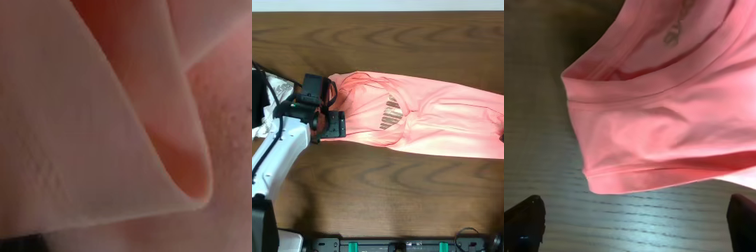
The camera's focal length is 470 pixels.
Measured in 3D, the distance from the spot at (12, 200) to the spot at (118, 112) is 1in.
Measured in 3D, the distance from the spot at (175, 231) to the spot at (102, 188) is 1in.
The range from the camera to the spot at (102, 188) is 3in.
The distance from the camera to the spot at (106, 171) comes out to 3in.
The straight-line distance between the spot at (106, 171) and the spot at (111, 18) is 1in.
